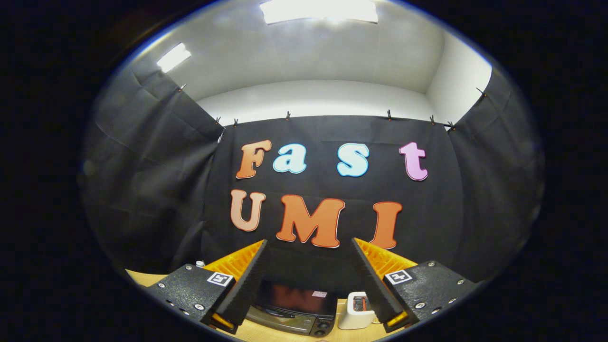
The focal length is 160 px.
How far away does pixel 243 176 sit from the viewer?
954 millimetres

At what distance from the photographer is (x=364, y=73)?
6.150 feet

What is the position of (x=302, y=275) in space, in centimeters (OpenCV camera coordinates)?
(-3.2, 56.2, 63.2)

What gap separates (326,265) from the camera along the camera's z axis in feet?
2.075

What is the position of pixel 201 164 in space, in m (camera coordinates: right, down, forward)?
(-0.819, -0.115, 0.972)

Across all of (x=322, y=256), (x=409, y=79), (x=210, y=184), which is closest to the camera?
(x=322, y=256)

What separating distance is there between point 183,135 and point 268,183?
2.574 feet

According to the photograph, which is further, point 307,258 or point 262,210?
point 262,210

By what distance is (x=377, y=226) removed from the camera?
0.657 m

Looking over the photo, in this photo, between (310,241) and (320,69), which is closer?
(310,241)

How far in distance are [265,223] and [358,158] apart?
649 mm

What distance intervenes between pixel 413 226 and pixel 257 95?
2901 millimetres

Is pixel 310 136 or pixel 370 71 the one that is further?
pixel 370 71

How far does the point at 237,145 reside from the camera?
109.2 cm

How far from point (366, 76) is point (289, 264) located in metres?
2.932

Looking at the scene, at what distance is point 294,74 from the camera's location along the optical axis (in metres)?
2.058

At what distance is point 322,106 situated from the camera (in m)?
1.927

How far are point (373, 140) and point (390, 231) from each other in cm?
58.2

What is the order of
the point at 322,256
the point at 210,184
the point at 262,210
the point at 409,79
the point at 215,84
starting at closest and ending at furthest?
the point at 322,256, the point at 262,210, the point at 210,184, the point at 409,79, the point at 215,84

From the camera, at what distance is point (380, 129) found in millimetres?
863

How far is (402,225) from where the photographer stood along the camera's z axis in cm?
62.5

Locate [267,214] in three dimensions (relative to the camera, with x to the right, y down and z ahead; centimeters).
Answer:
(-23.0, 23.6, 80.8)

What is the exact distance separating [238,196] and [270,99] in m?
2.015
